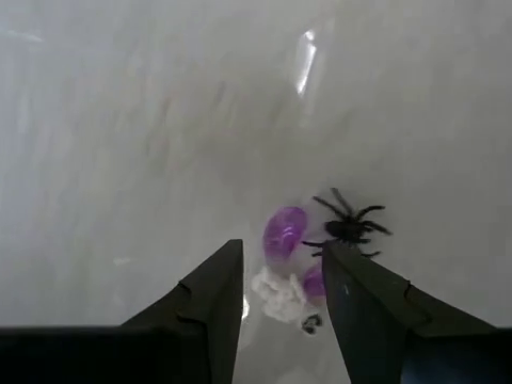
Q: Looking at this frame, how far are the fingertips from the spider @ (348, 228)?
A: roughly 4.4 centimeters
